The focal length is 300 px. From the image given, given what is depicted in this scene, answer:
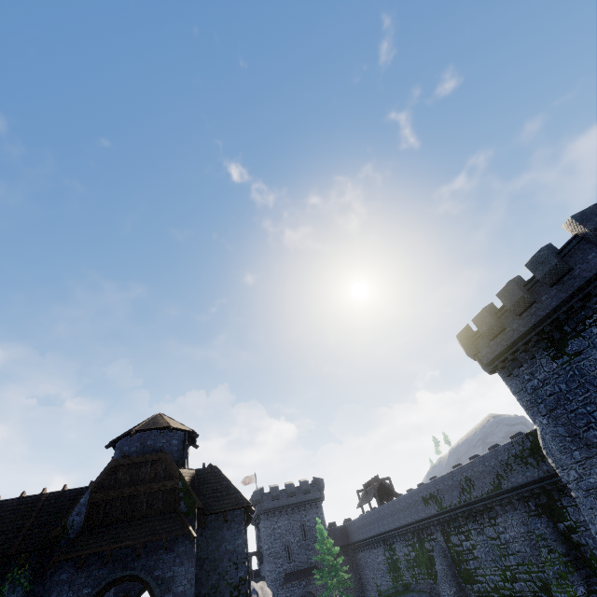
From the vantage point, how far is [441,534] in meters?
29.3

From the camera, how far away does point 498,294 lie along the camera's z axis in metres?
19.0

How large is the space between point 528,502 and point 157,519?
2472 cm

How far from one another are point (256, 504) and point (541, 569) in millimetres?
37333

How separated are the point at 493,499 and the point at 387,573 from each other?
24.7 metres

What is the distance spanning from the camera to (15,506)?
1816 centimetres

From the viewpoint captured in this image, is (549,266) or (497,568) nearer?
(549,266)

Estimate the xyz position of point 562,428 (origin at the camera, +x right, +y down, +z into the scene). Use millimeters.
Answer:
(14525, 7173, 16453)

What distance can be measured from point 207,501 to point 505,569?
77.1 ft

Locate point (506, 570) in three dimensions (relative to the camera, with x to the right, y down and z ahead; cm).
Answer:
(1597, 2092, 2297)

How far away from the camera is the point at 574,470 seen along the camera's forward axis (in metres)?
15.5

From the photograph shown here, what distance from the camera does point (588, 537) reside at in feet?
59.0

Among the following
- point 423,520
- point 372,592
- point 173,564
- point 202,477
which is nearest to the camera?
point 173,564

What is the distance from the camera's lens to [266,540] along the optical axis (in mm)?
43906

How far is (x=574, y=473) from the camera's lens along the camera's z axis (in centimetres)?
1550

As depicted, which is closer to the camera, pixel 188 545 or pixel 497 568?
pixel 188 545

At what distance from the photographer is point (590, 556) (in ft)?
58.7

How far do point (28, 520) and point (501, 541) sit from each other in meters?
32.7

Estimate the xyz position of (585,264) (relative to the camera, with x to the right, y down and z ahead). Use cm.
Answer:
(1450, -172, 1509)

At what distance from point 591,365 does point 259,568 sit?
54.8 meters

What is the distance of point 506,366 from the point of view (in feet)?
64.2

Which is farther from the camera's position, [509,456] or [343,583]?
[343,583]

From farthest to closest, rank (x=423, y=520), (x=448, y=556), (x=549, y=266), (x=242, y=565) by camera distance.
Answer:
1. (x=423, y=520)
2. (x=448, y=556)
3. (x=242, y=565)
4. (x=549, y=266)
